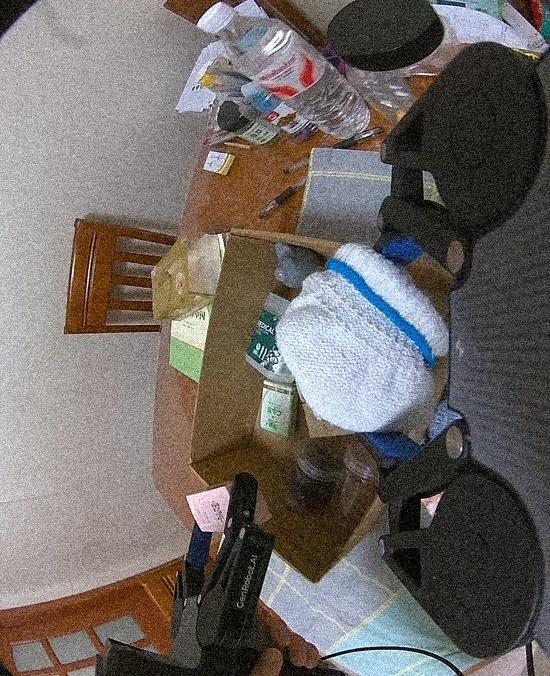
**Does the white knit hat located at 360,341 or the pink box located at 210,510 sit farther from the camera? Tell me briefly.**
Looks like the pink box.

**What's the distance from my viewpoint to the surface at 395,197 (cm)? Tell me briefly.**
Maybe 8.2 cm.

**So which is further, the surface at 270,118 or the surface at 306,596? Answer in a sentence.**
The surface at 306,596 is further away.

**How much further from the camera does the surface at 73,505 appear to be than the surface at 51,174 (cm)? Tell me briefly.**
By about 41.8 cm.

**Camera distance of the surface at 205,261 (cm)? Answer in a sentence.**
That's 40.4 cm.

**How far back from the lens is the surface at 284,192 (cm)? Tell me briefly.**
Approximately 36.7 cm.

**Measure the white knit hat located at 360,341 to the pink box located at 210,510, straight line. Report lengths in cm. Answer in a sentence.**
That's roughly 22.1 cm.

